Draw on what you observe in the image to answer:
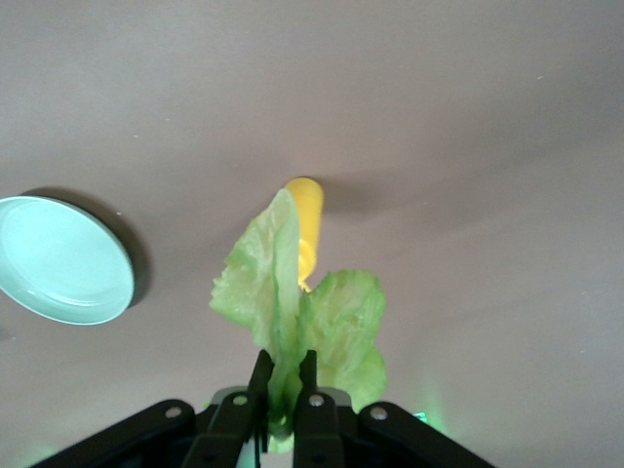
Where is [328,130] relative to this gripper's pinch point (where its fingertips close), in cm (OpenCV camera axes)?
(2.5, -16.9, 22.6)

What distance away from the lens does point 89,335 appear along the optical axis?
57.8 cm

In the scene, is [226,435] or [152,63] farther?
[152,63]

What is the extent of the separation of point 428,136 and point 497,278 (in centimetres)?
20.8

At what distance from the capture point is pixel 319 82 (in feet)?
1.21

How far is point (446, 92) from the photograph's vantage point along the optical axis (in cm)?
36.3

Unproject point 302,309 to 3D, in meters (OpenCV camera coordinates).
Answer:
(-0.005, 0.029, 0.146)

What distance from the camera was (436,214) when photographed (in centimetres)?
42.8

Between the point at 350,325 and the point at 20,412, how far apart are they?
83.3 cm

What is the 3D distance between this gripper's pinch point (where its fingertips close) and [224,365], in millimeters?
466

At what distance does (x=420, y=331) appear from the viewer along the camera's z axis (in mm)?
524

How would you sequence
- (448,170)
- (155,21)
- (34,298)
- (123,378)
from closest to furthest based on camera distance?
1. (155,21)
2. (448,170)
3. (34,298)
4. (123,378)

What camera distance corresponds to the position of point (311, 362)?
146 millimetres

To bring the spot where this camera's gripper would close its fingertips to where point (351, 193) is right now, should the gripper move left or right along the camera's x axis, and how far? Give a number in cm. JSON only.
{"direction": "right", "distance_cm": 5.2}

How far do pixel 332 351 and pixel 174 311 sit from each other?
0.45 m

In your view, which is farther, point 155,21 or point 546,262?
point 546,262

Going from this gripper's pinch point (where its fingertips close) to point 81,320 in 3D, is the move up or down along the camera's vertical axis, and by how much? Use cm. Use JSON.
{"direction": "down", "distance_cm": 5.9}

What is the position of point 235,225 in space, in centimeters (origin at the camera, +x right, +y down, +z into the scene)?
(-9.6, -1.2, 45.8)

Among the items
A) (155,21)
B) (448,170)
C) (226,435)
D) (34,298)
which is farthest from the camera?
(34,298)

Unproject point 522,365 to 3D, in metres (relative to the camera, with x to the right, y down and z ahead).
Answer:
(0.301, 0.188, 0.543)

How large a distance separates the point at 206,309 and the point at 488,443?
0.53 m

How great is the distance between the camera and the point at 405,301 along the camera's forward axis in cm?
49.8

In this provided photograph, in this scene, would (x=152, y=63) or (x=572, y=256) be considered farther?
(x=572, y=256)

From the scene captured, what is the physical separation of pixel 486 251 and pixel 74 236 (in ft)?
1.68

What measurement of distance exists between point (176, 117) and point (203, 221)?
0.410 ft

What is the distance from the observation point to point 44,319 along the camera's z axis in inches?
22.32

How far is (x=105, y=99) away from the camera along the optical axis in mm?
391
